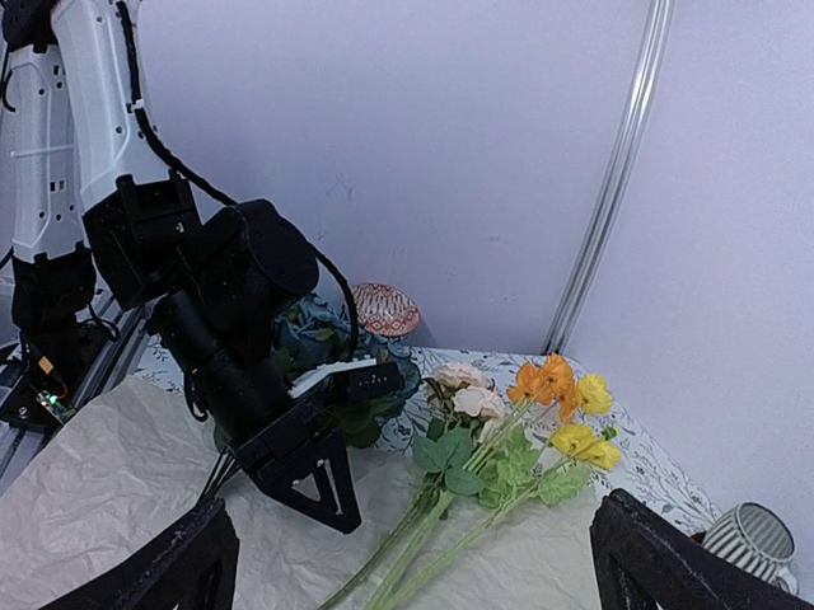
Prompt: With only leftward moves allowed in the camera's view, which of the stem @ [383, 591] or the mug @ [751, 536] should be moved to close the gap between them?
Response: The mug

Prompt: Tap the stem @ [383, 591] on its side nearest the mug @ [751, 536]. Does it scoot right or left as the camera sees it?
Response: Left

